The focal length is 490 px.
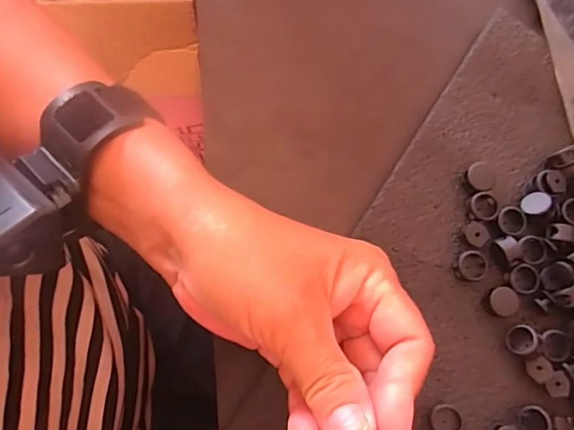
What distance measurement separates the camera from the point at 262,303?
18.0 cm

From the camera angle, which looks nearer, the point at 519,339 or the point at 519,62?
the point at 519,339

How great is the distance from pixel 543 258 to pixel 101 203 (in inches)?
9.36

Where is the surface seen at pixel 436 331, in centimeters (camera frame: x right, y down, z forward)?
(8.4, 6.5, 27.5)

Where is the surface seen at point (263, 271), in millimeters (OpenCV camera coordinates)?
(-9, 21, 185)

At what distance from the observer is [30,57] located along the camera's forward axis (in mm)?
253

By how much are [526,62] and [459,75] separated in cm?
4.5

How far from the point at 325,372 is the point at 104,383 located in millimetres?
210

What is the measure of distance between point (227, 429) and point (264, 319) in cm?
11.4

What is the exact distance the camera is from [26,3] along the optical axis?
26.5cm

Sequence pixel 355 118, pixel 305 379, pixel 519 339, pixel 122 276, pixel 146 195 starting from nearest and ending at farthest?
1. pixel 305 379
2. pixel 146 195
3. pixel 519 339
4. pixel 355 118
5. pixel 122 276

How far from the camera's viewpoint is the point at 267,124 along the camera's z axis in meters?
0.303

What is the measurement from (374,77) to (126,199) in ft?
0.584

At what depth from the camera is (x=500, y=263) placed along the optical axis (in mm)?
281

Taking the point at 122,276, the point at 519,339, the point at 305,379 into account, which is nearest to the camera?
the point at 305,379

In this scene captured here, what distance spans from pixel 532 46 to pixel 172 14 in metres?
0.345

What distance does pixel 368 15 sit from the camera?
0.325 metres

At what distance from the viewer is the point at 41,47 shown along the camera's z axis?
0.257 m

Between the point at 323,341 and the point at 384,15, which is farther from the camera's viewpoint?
the point at 384,15

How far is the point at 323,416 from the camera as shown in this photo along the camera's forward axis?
0.576 feet

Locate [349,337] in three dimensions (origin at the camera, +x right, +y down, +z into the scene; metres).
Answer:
(0.027, 0.052, 0.208)

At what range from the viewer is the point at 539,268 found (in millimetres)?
275
